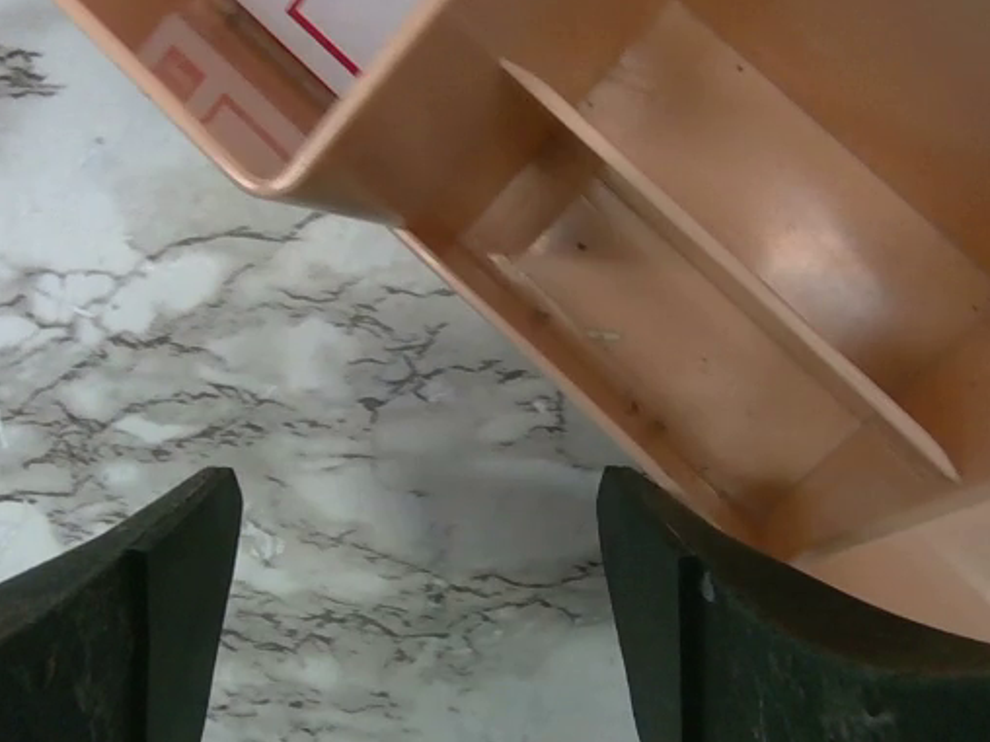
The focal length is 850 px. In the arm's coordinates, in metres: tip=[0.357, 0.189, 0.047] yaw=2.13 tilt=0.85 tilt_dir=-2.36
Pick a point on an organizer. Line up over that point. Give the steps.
Organizer: pixel (852, 222)
Where the gripper would land: (467, 460)
Gap right in the picture ≈ 0.074 m
Gap up in the picture ≈ 0.047 m
Picture right, in the arm's axes = (cos(yaw), sin(yaw)) = (cos(2.13), sin(2.13)) = (-0.531, 0.848)
Picture up, in the arm's axes = (-sin(yaw), cos(yaw)) = (-0.848, -0.531)
Move = gap right × picture right + gap up × picture up = 0.074 × (-0.531, 0.848) + 0.047 × (-0.848, -0.531) = (-0.079, 0.038) m
Target = tip + move = (0.357, 0.189) + (-0.079, 0.038) = (0.278, 0.227) m
Distance to move = √((-0.079)² + 0.038²) = 0.088 m
Lined up before the move (within 0.02 m)? 0.088 ≥ 0.02, so no
